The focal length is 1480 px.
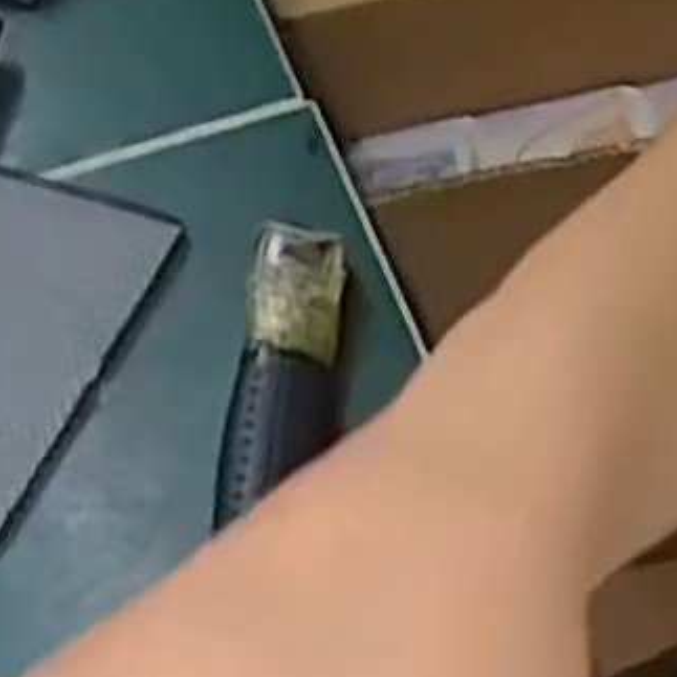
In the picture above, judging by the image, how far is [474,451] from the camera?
0.211 meters

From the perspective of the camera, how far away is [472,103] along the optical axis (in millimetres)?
986

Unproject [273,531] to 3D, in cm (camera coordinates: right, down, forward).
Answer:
(-0.8, 2.5, 20.0)

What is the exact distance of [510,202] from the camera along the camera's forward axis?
62.5 cm

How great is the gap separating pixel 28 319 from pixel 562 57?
624 mm

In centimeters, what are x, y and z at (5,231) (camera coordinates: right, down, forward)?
(-9.8, -3.2, 44.2)

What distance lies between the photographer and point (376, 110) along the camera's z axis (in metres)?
0.976

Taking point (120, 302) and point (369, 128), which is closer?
point (120, 302)

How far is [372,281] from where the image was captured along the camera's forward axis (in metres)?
0.418

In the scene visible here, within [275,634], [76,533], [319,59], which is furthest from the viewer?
[319,59]

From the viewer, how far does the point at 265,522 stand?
20.2 cm

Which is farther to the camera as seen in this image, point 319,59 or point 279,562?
point 319,59

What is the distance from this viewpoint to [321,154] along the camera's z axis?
0.451 meters

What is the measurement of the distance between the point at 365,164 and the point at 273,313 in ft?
1.988

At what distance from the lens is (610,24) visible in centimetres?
95.2

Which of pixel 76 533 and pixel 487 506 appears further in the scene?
pixel 76 533

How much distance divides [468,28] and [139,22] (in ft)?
1.599

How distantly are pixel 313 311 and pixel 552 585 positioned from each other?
0.658ft

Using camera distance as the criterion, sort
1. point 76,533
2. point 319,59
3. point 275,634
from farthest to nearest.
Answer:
point 319,59 > point 76,533 > point 275,634

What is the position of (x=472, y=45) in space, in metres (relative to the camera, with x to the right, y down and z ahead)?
(0.088, -0.192, 0.952)

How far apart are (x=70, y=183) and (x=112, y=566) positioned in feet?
0.417

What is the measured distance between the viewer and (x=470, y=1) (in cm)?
93.0

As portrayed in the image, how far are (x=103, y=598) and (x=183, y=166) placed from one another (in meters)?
0.137
